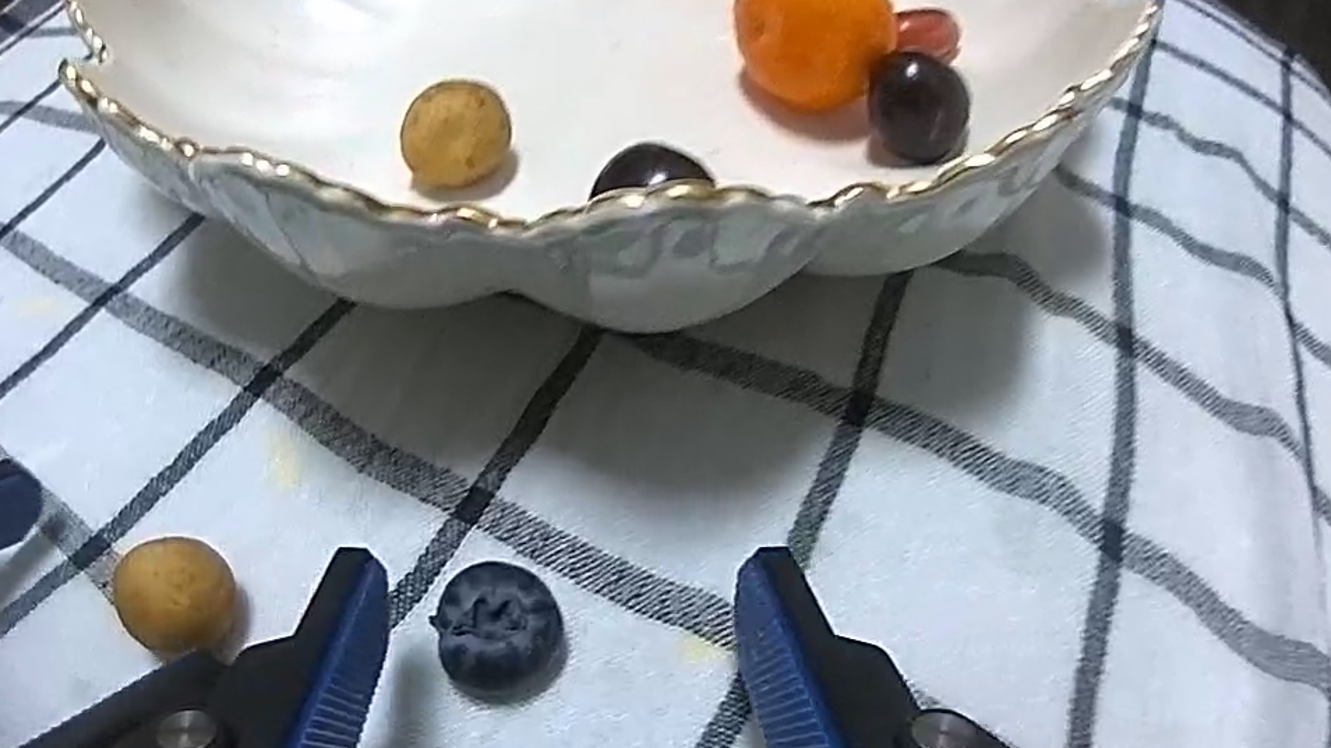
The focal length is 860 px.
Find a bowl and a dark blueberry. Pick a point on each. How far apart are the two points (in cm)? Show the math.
Bowl: at (675, 257), depth ≈ 12.1 cm
Dark blueberry: at (501, 628), depth ≈ 13.1 cm
Difference in the image plane ≈ 6.3 cm
Depth difference = 13.1 - 12.1 = 1.0 cm
Straight-line distance = √(difference in the image plane² + depth difference²) = √(6.3² + 1.0²) = 6.4 cm
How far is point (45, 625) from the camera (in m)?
0.144
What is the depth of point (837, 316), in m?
0.183
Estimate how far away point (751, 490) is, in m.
0.157
